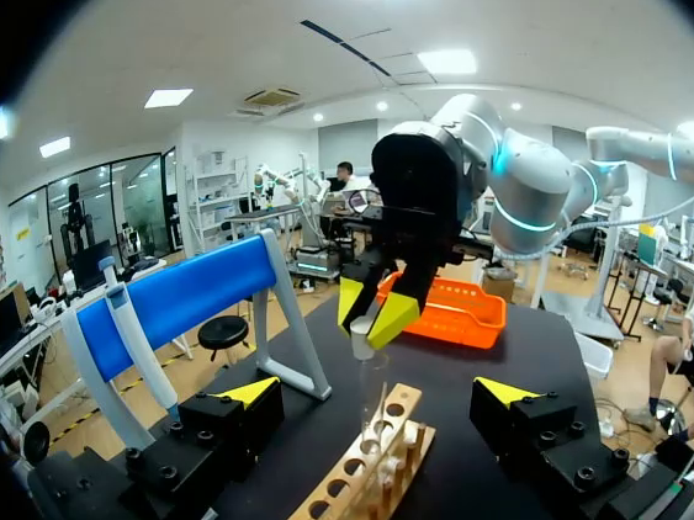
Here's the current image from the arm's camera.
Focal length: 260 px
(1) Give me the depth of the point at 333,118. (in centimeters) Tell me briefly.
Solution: The camera sees the point at 333,118 at a depth of 523.7 cm.
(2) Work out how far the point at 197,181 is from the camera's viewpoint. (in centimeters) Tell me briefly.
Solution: The point at 197,181 has a depth from the camera of 399.1 cm.
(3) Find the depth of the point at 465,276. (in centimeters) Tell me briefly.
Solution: The point at 465,276 lies at roughly 283.2 cm from the camera.
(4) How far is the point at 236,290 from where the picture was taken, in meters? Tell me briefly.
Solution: In this image, the depth of the point at 236,290 is roughly 0.296 m.
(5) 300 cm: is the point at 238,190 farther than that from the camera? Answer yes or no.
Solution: yes
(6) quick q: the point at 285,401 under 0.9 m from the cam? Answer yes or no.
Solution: yes
